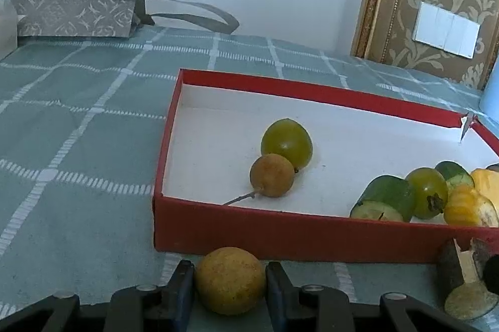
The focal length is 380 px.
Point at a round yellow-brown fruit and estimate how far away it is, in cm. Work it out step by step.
Position in the image: (231, 280)
Opposite edges: (230, 247), (230, 315)
Size in pixels = 315 - 247 = 68 px
Actual size: about 2.7 cm
Depth = focal length * actual size / size in pixels = 380 * 2.7 / 68 = 15.1 cm
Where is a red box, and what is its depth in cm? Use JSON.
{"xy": [365, 137], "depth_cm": 32.5}
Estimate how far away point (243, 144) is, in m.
0.282
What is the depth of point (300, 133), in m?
0.243
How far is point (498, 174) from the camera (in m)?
0.247
